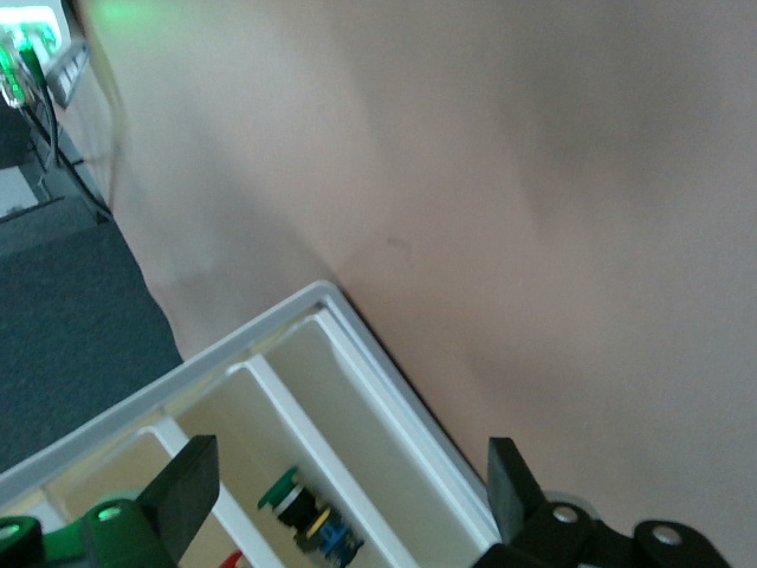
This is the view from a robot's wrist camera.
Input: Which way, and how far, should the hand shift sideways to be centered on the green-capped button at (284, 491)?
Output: Left: 6.3 cm.
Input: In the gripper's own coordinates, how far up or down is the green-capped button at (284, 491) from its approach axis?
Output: Down: 10.3 cm.
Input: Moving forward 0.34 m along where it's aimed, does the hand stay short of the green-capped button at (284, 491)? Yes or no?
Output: No.
